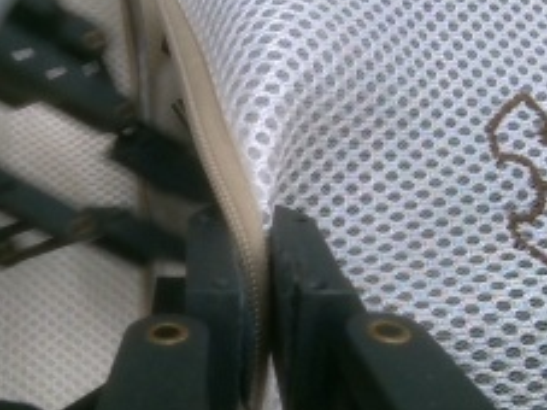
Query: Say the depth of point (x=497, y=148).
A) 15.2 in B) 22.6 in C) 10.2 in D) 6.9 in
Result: D)
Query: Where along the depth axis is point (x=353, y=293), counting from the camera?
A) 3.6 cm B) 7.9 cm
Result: B)
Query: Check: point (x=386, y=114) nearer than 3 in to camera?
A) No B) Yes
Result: A)
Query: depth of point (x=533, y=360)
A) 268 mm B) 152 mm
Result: B)
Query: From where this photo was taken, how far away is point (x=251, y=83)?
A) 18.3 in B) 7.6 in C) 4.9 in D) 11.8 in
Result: C)
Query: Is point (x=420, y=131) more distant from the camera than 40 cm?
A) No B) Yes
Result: A)
